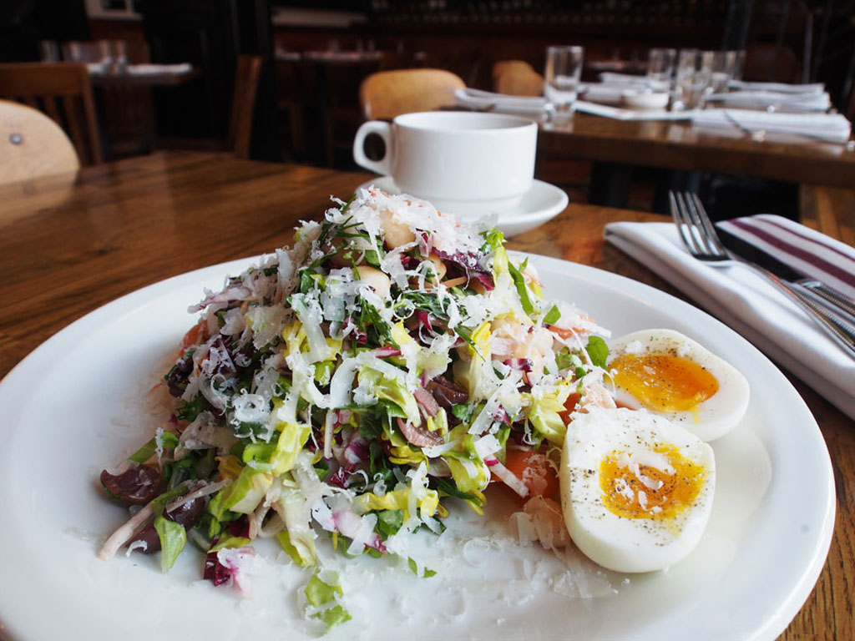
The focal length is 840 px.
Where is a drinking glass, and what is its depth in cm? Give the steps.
Pixel: (562, 79)
Edge pixels: (558, 118), (566, 46)
Span in the image = sqrt((566 - 558)**2 + (118 - 46)**2) = 72 px
Physical span ~ 8.6 cm
Distance = focal length * physical span / span in the image = 840 * 8.6 / 72 = 100.3 cm
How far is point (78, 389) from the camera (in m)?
0.393
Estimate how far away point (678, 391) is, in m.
0.403
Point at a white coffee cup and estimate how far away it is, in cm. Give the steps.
Pixel: (456, 158)
Edge pixels: (353, 145), (533, 168)
Span in the image = sqrt((533 - 353)**2 + (168 - 145)**2) = 181 px
Physical span ~ 12.0 cm
Distance = focal length * physical span / span in the image = 840 * 12.0 / 181 = 55.7 cm
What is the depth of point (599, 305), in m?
0.466
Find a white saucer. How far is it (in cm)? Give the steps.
Pixel: (515, 217)
Edge pixels: (358, 188), (562, 210)
Span in the image = sqrt((562 - 358)**2 + (210 - 188)**2) = 205 px
Physical span ~ 14.1 cm
Distance = focal length * physical span / span in the image = 840 * 14.1 / 205 = 57.8 cm
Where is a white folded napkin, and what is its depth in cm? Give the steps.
Pixel: (774, 101)
Edge pixels: (705, 98), (830, 103)
Span in the image = sqrt((830 - 705)**2 + (103 - 98)**2) = 125 px
Physical span ~ 16.0 cm
Distance = focal length * physical span / span in the image = 840 * 16.0 / 125 = 107.5 cm
